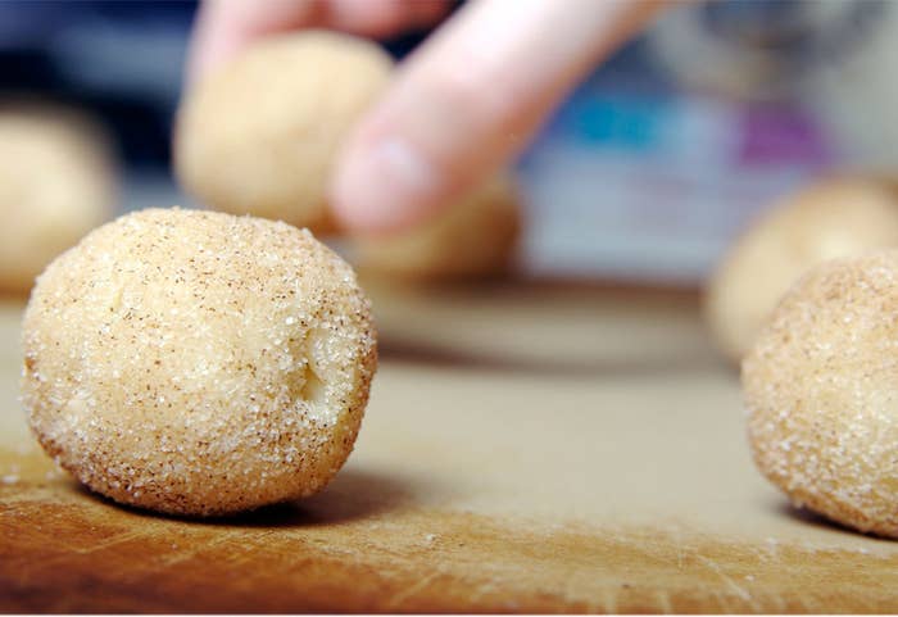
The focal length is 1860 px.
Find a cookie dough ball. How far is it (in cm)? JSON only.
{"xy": [199, 361], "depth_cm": 19.4}
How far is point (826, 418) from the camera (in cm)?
20.5
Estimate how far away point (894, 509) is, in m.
0.205
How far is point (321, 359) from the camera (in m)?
0.201
